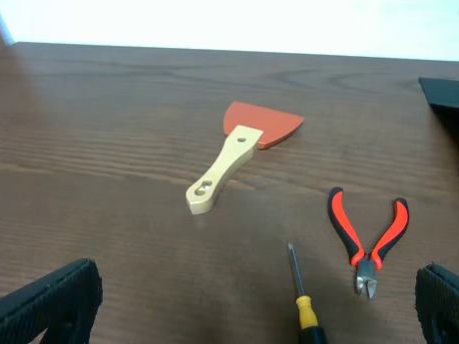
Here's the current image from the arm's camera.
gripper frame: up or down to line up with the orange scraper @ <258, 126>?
Down.
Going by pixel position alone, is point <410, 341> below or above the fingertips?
Below.
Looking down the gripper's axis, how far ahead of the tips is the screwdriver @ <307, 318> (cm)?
8.0 cm.
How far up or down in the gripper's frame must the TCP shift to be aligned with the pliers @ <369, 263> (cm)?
Down by 10.8 cm.
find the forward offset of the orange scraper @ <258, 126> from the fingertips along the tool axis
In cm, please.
29.7 cm.
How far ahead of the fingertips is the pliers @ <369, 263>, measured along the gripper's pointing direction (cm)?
12.3 cm.
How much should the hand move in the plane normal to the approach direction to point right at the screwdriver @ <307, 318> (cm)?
Right by 3.4 cm, then down by 11.8 cm.
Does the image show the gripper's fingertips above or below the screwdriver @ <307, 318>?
Above.
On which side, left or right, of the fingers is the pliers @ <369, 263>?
Right.
